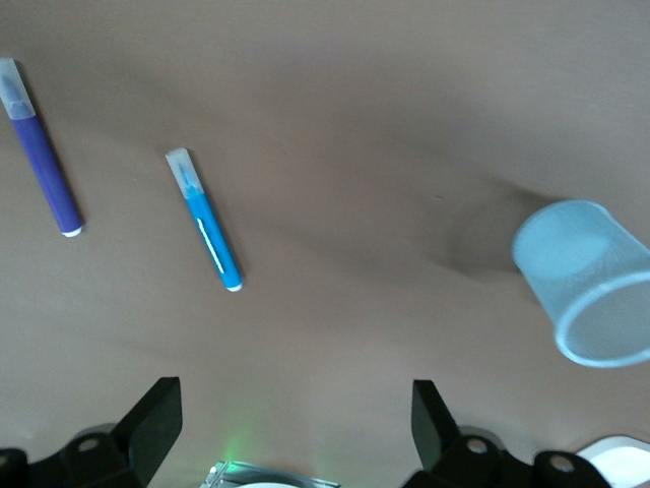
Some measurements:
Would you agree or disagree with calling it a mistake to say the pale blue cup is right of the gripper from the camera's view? disagree
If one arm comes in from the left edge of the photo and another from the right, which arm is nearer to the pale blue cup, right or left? right
